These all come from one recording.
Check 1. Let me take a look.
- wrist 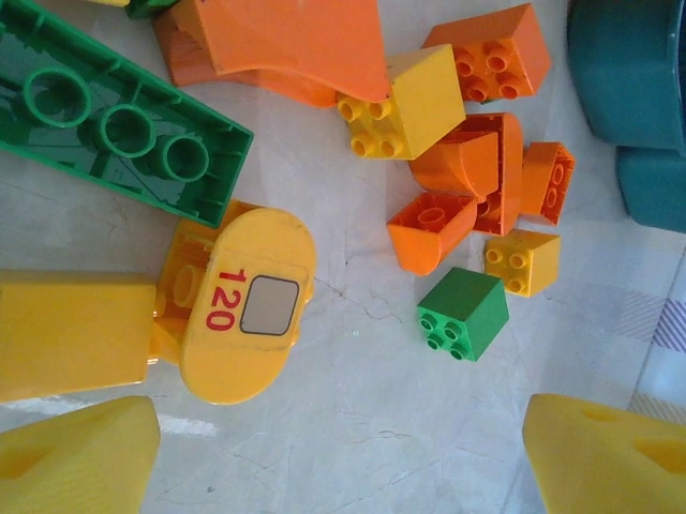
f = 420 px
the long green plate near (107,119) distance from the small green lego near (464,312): 180 mm
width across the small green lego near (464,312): 44 mm
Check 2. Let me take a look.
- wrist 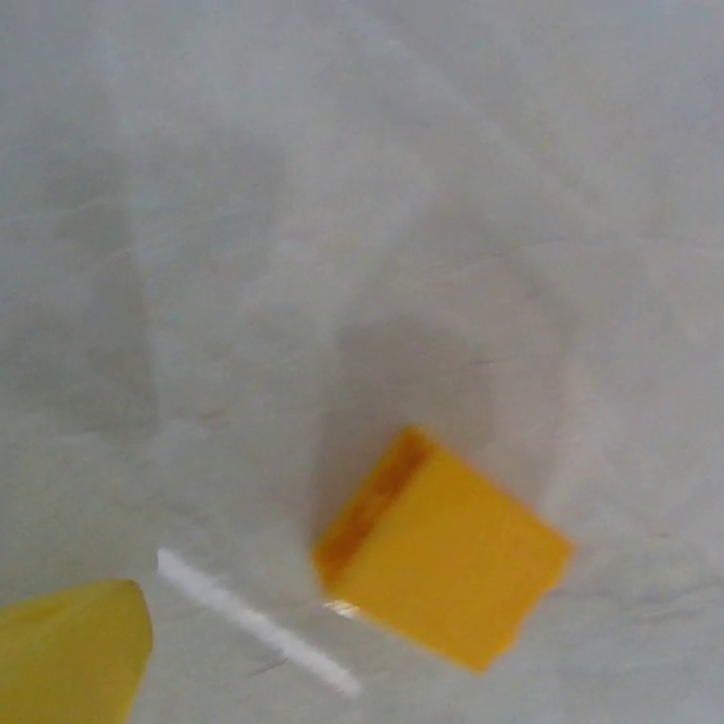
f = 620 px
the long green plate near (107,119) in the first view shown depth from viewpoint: 108 mm
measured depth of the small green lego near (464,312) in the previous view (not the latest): 220 mm
